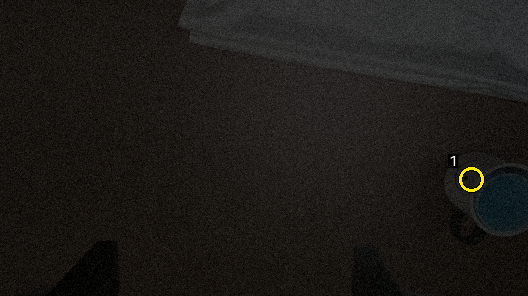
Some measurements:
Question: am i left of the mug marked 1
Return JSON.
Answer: {"estimate": true}

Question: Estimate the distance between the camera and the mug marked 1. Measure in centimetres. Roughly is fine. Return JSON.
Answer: {"estimate_cm": 50}

